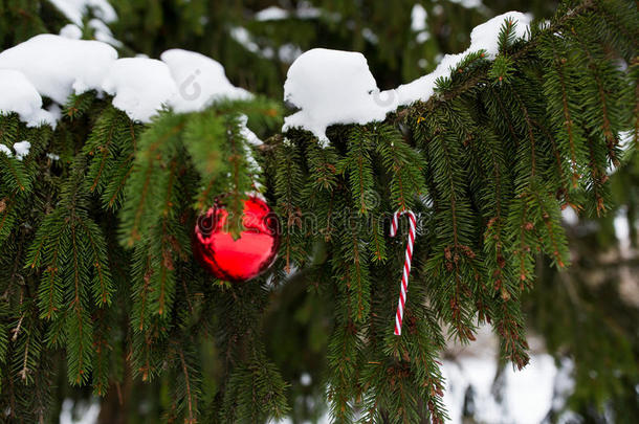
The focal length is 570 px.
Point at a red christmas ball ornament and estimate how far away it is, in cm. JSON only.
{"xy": [241, 248], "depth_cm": 52.9}
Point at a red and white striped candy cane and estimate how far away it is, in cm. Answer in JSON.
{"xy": [404, 264], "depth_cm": 56.5}
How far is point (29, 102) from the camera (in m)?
0.611
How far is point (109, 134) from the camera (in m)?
0.583
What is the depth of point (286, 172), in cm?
59.0
